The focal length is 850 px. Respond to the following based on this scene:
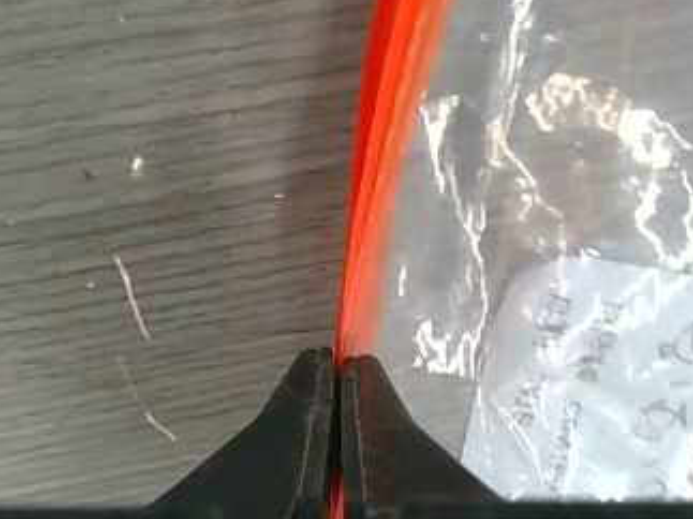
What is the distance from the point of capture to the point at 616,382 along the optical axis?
177mm

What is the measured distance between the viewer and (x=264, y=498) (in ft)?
0.272

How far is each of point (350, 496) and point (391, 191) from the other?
0.272ft

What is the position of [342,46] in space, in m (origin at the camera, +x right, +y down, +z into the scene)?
(-0.001, -0.039, 0.155)

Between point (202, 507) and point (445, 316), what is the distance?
3.74 inches

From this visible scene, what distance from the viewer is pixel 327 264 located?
0.536 ft

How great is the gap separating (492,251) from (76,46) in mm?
86

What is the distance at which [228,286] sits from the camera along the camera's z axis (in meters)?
0.162

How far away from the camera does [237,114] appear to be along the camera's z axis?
0.509 feet

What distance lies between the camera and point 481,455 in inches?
6.94

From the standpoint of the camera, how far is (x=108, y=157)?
6.05 inches

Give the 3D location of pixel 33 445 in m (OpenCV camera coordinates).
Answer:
(-0.061, 0.036, 0.163)

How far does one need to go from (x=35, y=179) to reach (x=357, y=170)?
5.9 centimetres

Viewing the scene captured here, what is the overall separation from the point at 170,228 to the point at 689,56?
0.106 m

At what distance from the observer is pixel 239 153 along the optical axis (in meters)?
0.157

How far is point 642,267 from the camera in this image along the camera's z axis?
171mm

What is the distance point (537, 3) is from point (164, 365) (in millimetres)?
99

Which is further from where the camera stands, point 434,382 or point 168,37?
point 434,382

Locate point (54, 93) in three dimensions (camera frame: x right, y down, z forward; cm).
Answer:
(-5.2, -3.0, 15.0)
